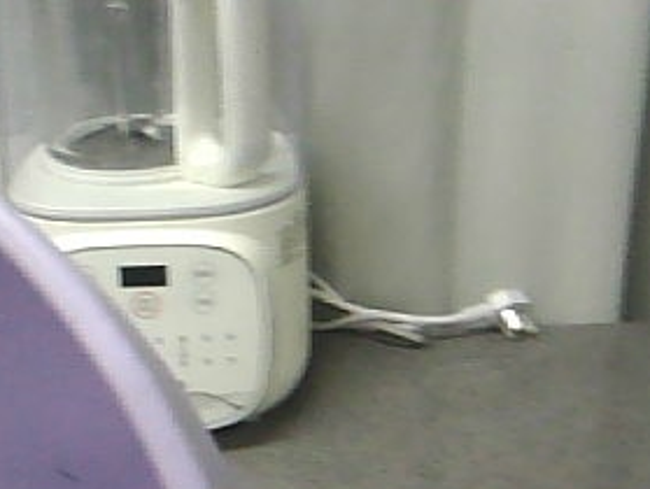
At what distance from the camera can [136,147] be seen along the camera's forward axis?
75.2cm

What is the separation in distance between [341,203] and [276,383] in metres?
0.19

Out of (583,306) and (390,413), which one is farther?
(583,306)

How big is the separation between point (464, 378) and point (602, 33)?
10.56 inches

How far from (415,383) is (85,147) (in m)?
0.29

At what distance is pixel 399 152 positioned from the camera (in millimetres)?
885

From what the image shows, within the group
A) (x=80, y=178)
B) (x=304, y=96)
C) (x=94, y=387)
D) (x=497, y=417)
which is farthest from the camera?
(x=304, y=96)

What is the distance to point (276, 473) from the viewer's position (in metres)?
0.73

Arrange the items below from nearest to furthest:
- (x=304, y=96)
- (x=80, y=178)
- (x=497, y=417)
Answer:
1. (x=80, y=178)
2. (x=497, y=417)
3. (x=304, y=96)

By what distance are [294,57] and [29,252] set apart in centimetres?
64.8

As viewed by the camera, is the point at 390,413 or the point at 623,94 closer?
the point at 390,413

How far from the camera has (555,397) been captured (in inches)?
32.43

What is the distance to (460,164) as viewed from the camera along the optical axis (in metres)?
0.90

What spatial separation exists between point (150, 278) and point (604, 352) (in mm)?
372

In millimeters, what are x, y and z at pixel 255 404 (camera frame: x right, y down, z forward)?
(-44, 103, 740)

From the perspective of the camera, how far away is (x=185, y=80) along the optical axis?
726mm

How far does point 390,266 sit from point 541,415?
0.597 ft

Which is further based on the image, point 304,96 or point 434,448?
point 304,96

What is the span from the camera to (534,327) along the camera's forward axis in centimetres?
91.1

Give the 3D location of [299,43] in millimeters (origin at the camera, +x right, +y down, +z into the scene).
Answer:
(-17, -137, 800)

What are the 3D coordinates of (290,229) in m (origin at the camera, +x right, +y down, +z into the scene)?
(-0.022, -0.010, 0.742)

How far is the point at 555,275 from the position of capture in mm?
922

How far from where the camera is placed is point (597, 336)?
0.91 m
